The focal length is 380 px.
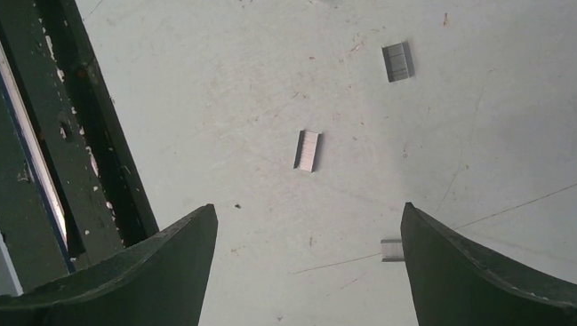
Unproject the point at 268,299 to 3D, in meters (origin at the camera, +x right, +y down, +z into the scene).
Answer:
(-0.014, 0.099, 0.276)

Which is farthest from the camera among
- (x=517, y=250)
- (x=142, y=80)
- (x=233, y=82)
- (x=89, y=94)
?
(x=89, y=94)

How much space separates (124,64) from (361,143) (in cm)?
18.9

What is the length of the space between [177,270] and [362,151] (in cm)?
16.4

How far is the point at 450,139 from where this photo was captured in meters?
0.227

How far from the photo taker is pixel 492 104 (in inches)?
8.60

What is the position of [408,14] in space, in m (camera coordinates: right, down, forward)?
(0.073, -0.090, 0.229)

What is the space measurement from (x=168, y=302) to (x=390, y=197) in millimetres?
173

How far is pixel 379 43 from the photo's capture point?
0.236 meters

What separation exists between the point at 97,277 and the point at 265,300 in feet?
0.689

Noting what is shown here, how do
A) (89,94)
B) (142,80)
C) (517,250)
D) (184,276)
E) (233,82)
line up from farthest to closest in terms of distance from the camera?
1. (89,94)
2. (142,80)
3. (233,82)
4. (517,250)
5. (184,276)

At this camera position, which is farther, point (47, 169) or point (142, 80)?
point (47, 169)

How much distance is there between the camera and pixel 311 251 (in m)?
0.263

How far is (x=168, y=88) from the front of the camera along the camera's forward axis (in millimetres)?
287

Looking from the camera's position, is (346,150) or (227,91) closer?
(346,150)

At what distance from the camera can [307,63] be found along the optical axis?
9.93 inches

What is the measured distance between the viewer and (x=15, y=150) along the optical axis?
1.095 ft

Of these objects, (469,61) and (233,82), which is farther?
(233,82)

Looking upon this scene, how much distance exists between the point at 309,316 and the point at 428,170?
0.428 ft

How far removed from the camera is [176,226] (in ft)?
0.387

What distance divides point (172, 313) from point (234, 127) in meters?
0.182

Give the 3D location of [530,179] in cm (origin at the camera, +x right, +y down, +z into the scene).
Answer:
(14.2, 1.0, 21.5)

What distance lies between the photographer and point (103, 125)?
0.317 meters
